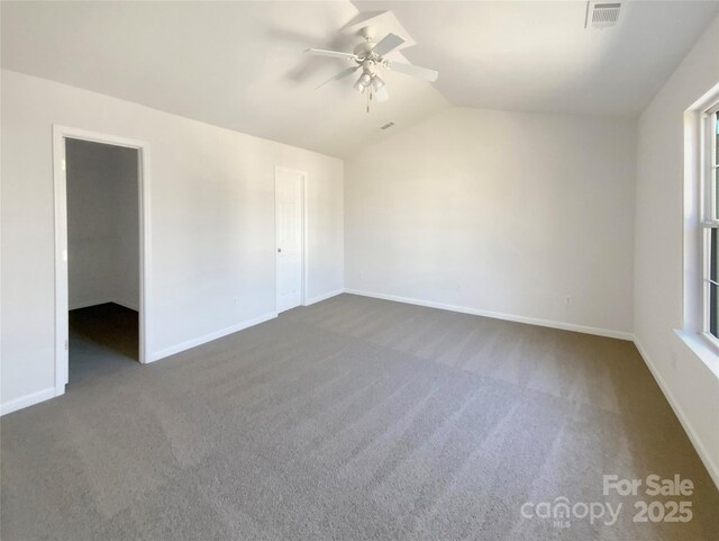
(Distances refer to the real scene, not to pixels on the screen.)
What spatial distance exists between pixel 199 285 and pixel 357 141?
11.3ft

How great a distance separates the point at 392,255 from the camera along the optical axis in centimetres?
602

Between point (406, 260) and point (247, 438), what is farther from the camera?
point (406, 260)

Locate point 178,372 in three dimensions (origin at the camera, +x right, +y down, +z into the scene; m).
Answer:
(-1.77, 1.00, 3.23)

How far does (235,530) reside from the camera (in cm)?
160

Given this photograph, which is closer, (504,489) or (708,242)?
(504,489)

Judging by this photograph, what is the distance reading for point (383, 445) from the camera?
221 cm

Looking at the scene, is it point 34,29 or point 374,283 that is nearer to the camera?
point 34,29

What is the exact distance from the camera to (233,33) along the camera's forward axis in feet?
8.45

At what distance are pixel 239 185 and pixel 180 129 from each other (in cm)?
94

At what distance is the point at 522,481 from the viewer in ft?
6.25

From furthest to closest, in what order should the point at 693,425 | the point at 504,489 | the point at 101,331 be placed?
the point at 101,331 > the point at 693,425 > the point at 504,489

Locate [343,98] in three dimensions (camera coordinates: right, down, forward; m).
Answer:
(-0.20, -2.07, 4.00)

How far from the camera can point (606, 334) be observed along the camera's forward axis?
430 cm

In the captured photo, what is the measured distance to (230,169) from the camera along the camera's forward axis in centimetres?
418

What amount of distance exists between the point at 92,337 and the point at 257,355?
7.49ft

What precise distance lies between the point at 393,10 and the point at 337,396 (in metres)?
3.12

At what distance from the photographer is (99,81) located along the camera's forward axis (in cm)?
275

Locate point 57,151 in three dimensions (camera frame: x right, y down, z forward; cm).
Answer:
(-245, -97, 270)

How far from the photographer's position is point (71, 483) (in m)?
1.88

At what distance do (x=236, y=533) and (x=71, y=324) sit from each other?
15.3ft

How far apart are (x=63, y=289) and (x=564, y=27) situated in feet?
14.3

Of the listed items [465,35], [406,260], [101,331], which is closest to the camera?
[465,35]
